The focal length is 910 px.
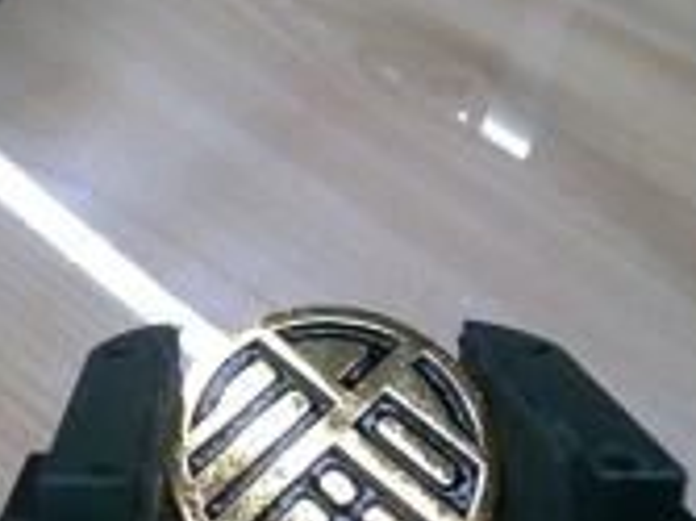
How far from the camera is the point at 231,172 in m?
0.20

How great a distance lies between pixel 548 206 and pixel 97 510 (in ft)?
0.49

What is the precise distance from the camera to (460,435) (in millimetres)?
93

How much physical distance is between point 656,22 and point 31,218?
15.5 cm

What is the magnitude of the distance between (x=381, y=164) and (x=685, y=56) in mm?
79

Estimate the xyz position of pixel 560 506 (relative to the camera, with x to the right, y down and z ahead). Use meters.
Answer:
(0.017, 0.021, 0.076)

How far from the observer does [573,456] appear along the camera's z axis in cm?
7.7

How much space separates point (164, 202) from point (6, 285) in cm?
3.8

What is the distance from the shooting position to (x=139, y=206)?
196 millimetres

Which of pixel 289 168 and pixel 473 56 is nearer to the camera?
pixel 289 168

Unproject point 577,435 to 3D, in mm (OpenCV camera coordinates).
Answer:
(19, 15, 80)

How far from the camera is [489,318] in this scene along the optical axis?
0.18 meters

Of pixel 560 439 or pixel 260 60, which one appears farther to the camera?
pixel 260 60

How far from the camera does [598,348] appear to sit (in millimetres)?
183

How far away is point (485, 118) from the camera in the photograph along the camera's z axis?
214 millimetres

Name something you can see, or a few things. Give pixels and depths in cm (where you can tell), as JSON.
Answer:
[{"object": "round gold-and-black knob", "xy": [331, 468], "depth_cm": 9.1}, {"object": "clear lid", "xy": [693, 143]}]

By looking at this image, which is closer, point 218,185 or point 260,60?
point 218,185

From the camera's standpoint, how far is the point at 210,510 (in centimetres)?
8.8
